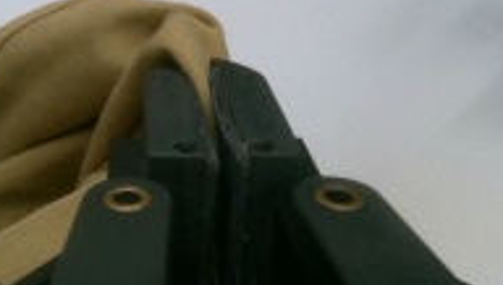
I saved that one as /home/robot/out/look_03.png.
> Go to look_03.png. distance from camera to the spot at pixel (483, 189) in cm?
Estimated at 40.0 centimeters.
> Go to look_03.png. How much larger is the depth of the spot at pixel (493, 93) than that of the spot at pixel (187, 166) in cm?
The spot at pixel (493, 93) sits 37.3 centimeters further back.
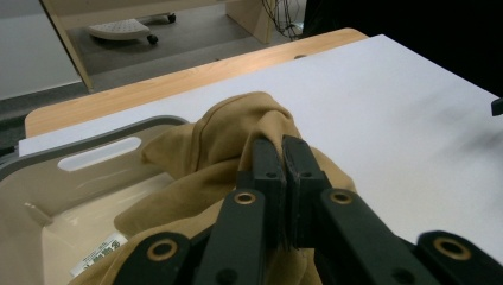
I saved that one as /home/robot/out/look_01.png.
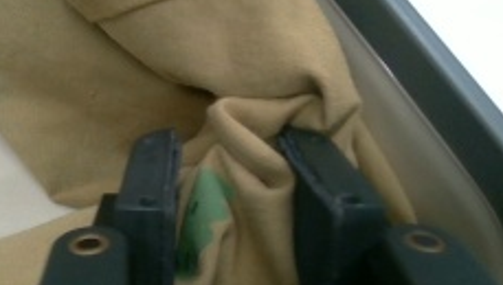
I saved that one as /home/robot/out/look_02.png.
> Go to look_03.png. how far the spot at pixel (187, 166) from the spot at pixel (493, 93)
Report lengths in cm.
Just about 41.8 centimeters.
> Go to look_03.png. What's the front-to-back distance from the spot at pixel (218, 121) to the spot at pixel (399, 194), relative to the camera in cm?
The gap is 29.3 centimeters.
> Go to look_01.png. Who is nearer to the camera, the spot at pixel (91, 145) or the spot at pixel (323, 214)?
The spot at pixel (323, 214) is closer.
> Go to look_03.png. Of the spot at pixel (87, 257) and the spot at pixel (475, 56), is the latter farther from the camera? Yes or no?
Yes.
